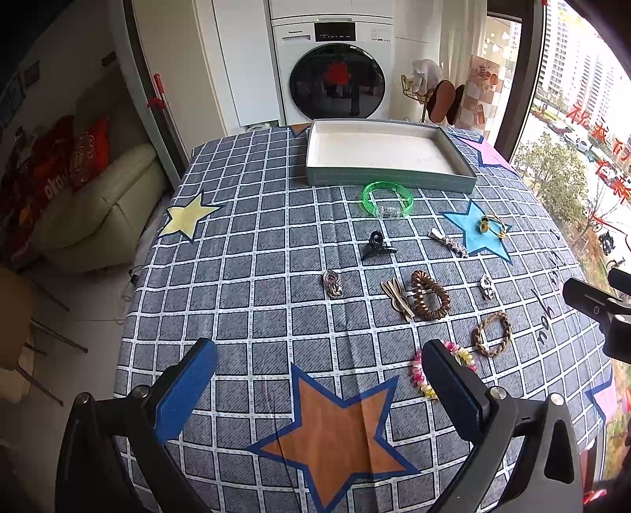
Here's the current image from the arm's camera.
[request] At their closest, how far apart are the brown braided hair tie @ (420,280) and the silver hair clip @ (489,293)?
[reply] 6 centimetres
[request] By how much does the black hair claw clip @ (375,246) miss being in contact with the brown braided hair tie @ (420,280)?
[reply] 4 centimetres
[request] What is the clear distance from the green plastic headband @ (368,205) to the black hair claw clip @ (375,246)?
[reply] 5 centimetres
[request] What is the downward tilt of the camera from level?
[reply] 53°
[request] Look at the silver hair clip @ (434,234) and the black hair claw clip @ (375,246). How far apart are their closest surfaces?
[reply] 6 centimetres
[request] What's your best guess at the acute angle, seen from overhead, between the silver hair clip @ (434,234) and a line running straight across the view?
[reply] 40°
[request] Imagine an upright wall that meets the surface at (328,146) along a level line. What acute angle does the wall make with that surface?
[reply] 89°
